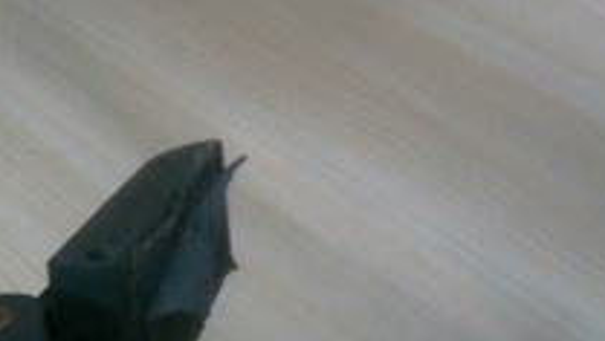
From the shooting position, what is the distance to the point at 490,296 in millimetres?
130

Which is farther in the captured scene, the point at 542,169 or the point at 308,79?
the point at 308,79

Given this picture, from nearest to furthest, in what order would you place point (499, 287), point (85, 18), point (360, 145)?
point (499, 287), point (360, 145), point (85, 18)

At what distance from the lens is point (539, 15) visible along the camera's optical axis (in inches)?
6.37

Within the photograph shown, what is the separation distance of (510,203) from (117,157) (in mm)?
95

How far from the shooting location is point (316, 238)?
0.142 meters

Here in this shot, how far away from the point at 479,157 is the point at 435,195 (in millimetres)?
14

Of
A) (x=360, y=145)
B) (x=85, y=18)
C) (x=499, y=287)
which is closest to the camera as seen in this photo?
(x=499, y=287)

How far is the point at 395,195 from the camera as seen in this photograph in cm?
14.4

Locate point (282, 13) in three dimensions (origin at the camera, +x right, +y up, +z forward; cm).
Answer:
(-0.5, 4.4, 17.5)

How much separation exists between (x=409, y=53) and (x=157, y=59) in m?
0.067

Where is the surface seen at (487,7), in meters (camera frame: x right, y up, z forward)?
(0.051, 0.045, 0.166)

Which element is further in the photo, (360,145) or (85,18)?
(85,18)

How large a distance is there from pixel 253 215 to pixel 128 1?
0.263 feet

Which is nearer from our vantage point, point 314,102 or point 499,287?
point 499,287

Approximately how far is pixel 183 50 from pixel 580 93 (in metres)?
0.104

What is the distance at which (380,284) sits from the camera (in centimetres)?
13.5

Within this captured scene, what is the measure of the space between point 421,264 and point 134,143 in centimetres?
7.7

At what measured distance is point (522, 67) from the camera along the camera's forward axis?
0.155 metres

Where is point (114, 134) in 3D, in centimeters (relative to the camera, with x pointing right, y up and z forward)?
(-4.6, 0.9, 16.4)

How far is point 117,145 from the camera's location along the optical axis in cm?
16.2

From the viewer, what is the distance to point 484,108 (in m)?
0.151

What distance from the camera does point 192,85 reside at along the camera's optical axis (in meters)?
0.167
